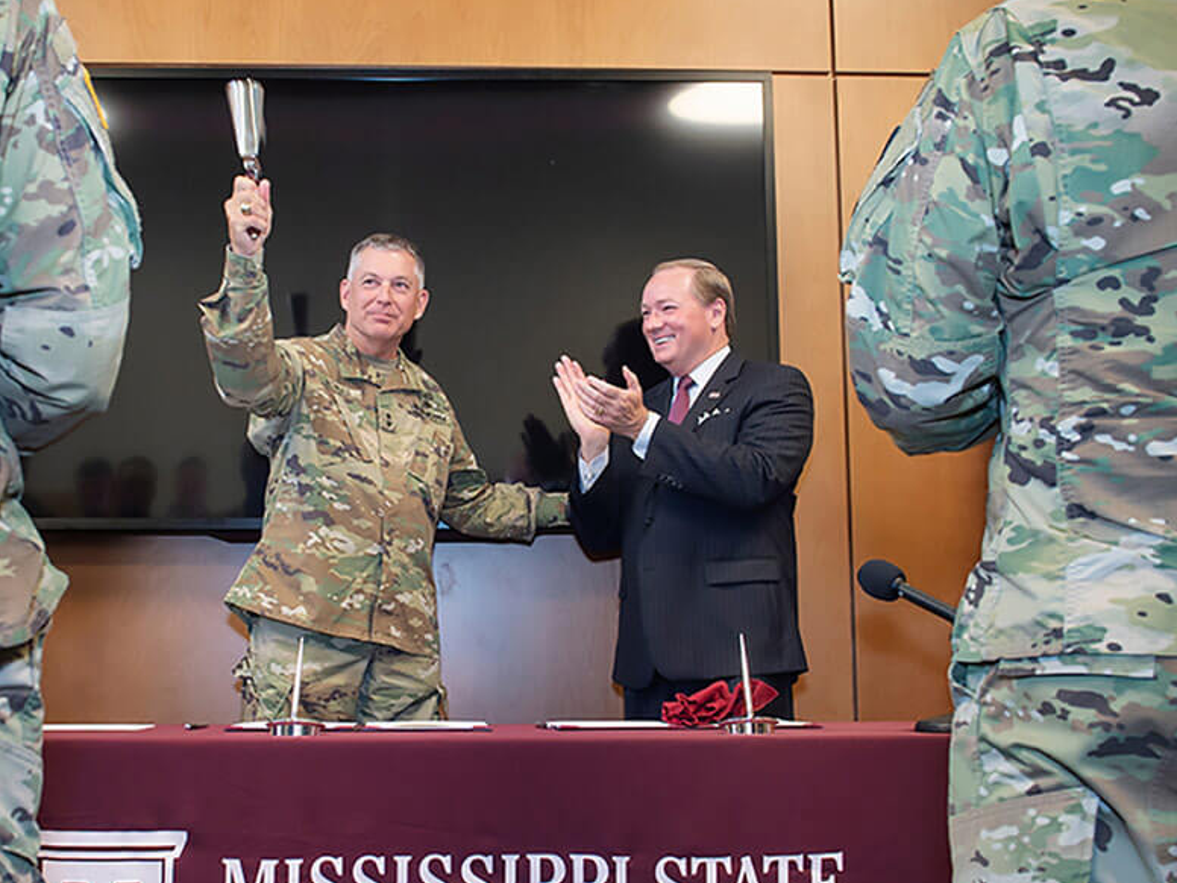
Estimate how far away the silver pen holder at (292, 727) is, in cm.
162.4
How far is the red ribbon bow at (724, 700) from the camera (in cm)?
179.6
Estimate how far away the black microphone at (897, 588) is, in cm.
176.8
